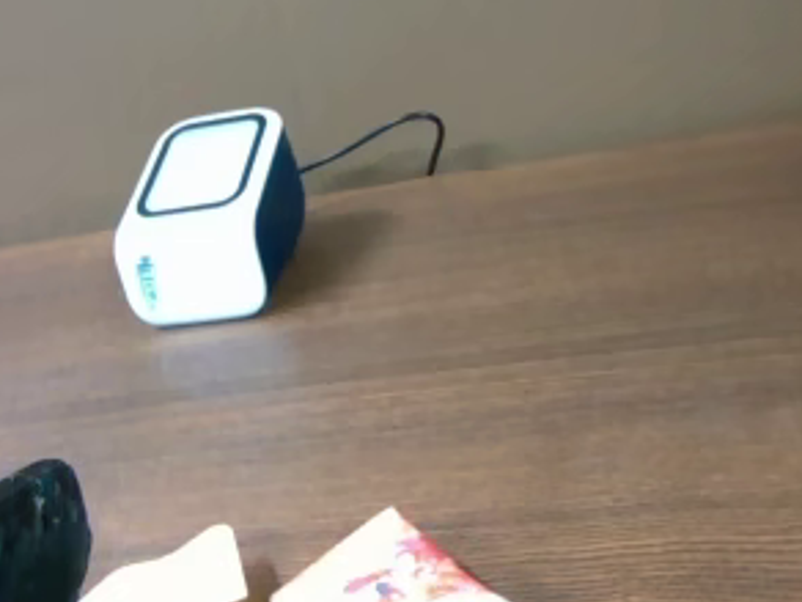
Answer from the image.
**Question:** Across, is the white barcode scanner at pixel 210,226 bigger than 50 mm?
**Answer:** yes

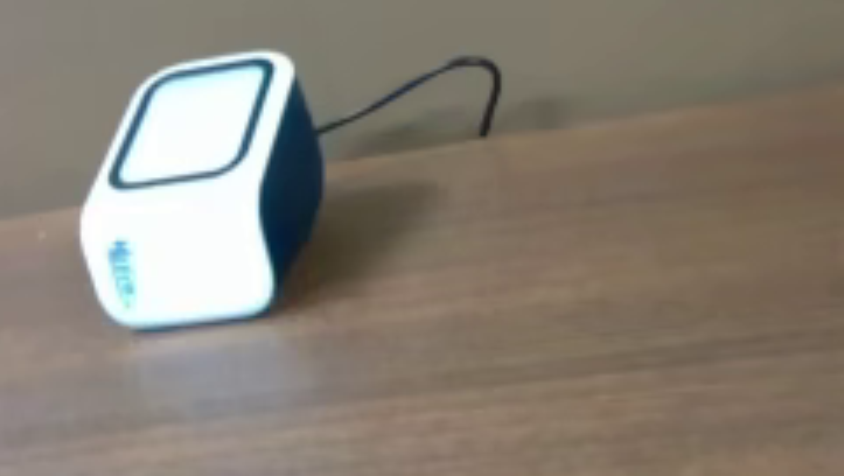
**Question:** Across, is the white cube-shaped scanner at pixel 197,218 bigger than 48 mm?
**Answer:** yes

